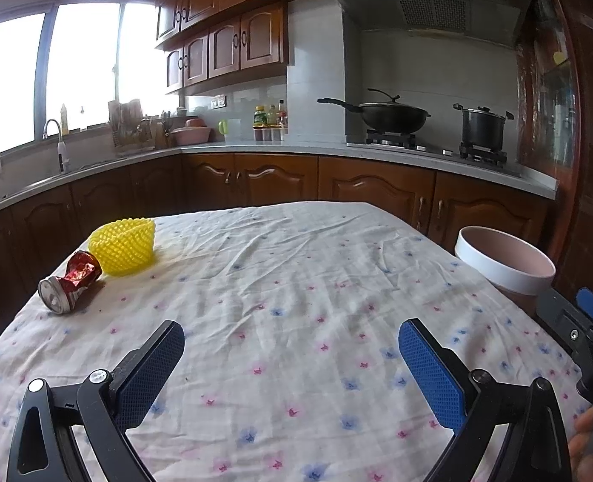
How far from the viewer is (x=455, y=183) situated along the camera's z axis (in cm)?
77.1

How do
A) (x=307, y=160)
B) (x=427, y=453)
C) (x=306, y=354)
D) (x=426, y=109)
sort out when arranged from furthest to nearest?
(x=426, y=109) > (x=307, y=160) > (x=306, y=354) > (x=427, y=453)

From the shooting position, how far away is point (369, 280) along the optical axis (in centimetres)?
31.7

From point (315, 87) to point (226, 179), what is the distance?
67.1 centimetres

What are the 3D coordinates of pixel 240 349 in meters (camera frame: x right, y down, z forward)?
(-0.049, 0.095, 0.215)

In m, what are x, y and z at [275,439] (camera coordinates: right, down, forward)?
(-0.013, 0.131, 0.137)

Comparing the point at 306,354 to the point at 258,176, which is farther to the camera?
the point at 258,176

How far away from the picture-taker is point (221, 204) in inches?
54.28

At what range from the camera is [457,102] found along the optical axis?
1.045 meters

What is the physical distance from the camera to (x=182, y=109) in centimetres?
196.0

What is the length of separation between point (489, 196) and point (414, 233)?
21.38 inches

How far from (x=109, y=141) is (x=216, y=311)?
1.774 meters

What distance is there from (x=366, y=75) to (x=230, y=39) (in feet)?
2.864

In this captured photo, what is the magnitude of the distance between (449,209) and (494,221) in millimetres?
181

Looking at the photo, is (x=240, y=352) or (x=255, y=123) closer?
(x=240, y=352)

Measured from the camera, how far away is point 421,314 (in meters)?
0.253

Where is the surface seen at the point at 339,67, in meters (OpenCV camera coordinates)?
(0.220, -0.863, 1.090)

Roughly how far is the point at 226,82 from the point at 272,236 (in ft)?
5.588

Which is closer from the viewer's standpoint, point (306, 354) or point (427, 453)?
point (427, 453)

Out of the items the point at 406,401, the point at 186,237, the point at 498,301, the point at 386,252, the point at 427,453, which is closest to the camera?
the point at 427,453

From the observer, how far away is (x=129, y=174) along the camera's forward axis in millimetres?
1188

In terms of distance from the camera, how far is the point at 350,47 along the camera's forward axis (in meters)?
1.083

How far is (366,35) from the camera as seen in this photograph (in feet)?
3.711
